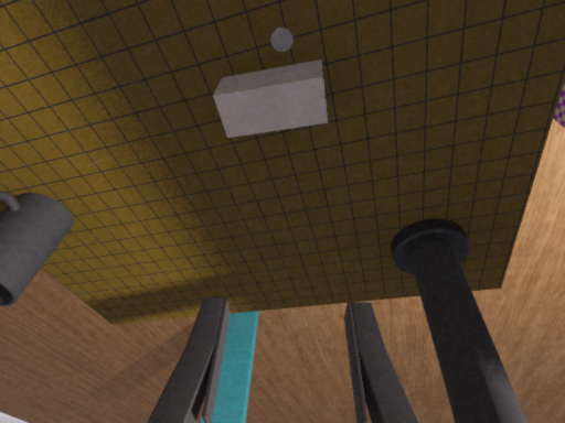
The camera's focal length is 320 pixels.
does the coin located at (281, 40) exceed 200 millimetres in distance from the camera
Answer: yes
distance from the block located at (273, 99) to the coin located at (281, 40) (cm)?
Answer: 5.0 centimetres
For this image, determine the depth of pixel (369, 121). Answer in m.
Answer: 0.305 metres
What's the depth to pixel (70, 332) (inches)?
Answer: 90.8 inches
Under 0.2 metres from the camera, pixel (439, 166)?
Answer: no
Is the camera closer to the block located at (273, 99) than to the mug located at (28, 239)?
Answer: yes
